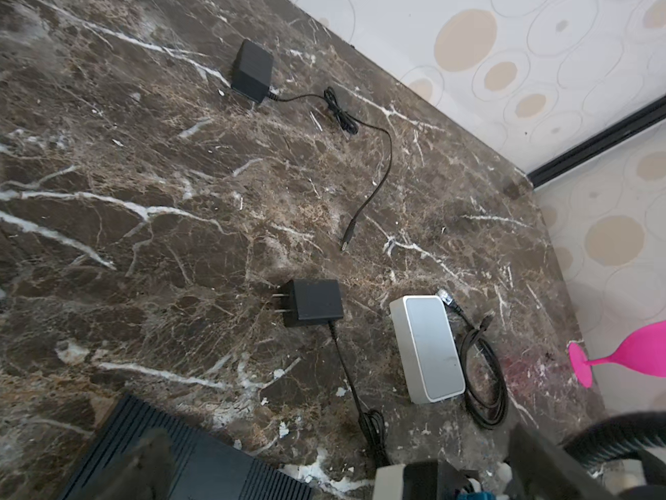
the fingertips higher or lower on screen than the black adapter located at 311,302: Lower.
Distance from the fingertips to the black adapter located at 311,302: 210 mm.
